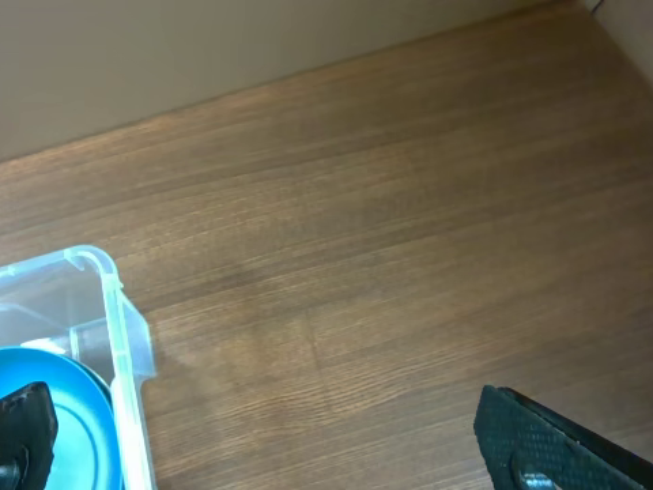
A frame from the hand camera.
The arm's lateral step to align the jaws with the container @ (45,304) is 19.6 cm left.
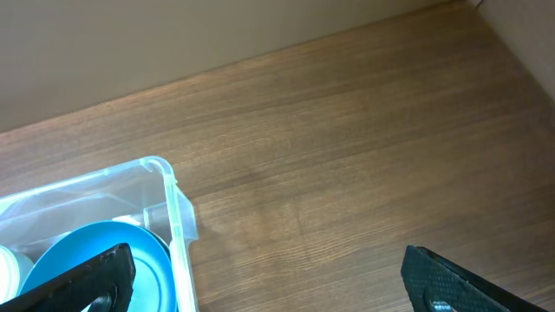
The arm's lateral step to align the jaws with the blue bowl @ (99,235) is 23.4 cm left.
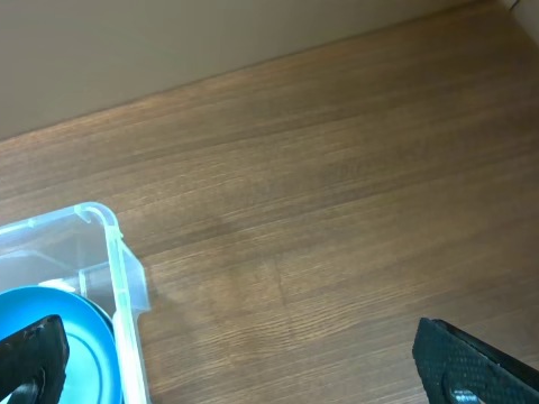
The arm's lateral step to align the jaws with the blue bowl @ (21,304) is 23.4 cm left.
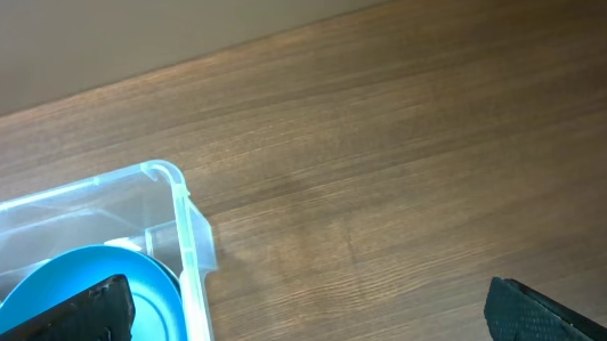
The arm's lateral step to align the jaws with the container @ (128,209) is 19.3 cm left.
